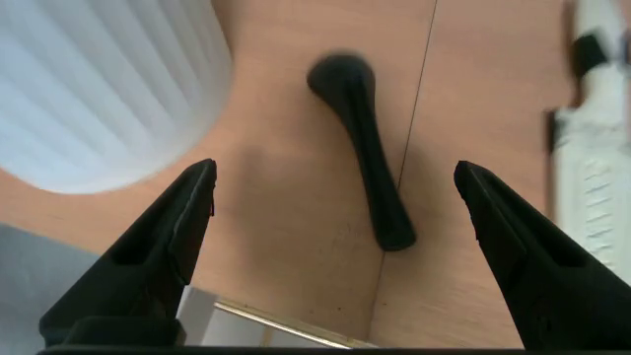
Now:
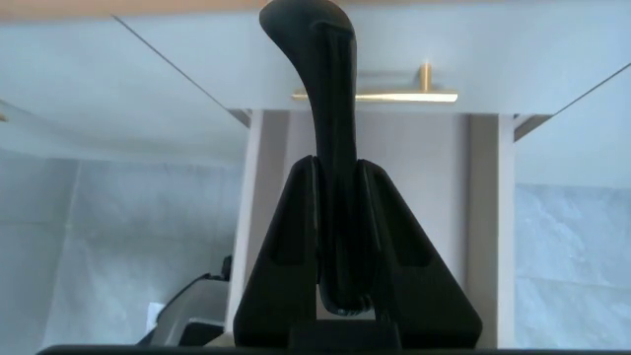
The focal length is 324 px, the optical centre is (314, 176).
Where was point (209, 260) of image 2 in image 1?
out of view
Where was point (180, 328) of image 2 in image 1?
out of view
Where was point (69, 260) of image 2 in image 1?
out of view
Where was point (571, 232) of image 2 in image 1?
out of view
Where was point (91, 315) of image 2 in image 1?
out of view
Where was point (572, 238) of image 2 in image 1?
out of view
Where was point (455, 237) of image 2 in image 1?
out of view
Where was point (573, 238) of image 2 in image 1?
out of view
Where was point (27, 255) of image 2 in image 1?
out of view
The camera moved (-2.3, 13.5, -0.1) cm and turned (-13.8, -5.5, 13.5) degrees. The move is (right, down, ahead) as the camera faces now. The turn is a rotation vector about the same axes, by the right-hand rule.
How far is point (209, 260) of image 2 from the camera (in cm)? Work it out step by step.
In image 1: out of view, so can't triangulate
Estimated depth ~ 96.9 cm
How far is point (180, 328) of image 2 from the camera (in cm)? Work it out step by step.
In image 1: out of view, so can't triangulate
Estimated depth ~ 73.4 cm
